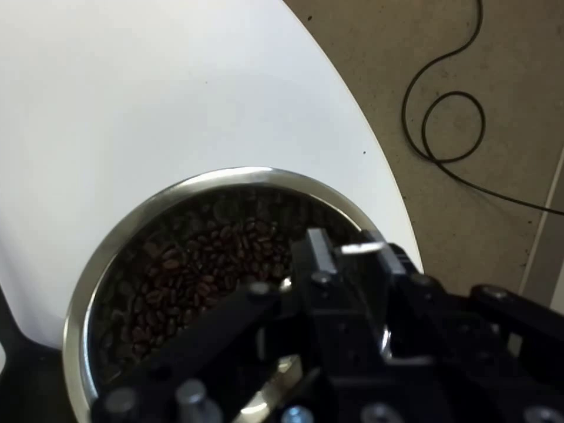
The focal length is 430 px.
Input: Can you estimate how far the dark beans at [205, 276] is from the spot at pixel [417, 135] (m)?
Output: About 1.103 meters, straight-line.
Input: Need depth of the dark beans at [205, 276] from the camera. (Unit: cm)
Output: Maybe 21.8 centimeters.
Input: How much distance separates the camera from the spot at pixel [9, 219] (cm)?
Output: It's 27.1 centimeters away.
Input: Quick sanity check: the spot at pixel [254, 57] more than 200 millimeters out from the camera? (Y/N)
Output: Y
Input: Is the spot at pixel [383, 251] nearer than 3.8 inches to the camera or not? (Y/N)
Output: N
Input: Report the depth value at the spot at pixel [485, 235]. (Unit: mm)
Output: Maybe 1328 millimeters.
